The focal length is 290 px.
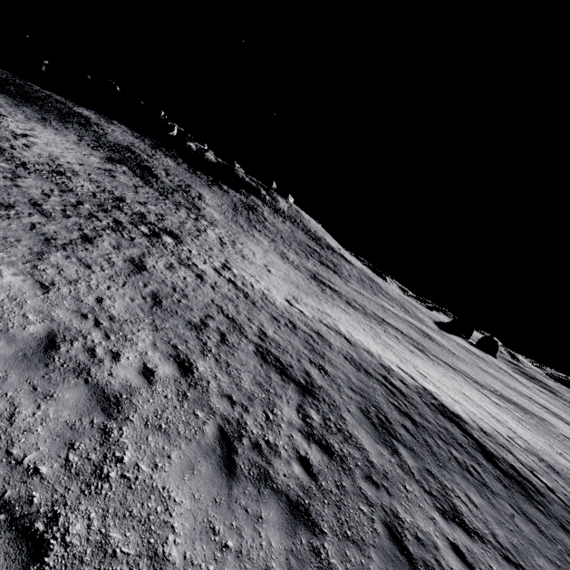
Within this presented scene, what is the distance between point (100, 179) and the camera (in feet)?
77.0

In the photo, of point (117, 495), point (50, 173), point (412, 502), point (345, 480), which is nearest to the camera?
point (117, 495)

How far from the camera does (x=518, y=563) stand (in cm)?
738

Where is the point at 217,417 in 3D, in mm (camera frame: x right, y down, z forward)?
(-1500, 2929, 6407)

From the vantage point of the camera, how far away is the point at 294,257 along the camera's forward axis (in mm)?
41670

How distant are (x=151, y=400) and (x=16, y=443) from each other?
6.91 feet

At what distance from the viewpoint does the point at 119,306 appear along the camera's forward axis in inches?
325

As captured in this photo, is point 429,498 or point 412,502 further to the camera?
point 429,498

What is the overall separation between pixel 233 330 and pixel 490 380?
3875 centimetres

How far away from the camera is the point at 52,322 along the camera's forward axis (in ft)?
20.9

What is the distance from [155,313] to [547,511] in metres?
15.5

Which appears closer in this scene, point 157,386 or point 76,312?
point 157,386

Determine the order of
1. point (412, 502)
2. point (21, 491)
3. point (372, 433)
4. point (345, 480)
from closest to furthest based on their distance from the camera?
point (21, 491)
point (345, 480)
point (412, 502)
point (372, 433)

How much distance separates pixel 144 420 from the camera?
17.7 ft

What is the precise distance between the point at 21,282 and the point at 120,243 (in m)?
6.15

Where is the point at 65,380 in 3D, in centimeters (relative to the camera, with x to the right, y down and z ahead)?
(-399, 173, 529)

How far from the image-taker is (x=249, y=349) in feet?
32.5

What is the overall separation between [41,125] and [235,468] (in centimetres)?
4032

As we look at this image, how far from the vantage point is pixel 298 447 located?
6.94 m

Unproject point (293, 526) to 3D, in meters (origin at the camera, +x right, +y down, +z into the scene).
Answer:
(0.15, 4.29, 5.13)

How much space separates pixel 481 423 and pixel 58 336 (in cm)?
1927

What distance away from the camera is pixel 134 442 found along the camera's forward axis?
4.95 meters

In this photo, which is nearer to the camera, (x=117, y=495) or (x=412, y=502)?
(x=117, y=495)
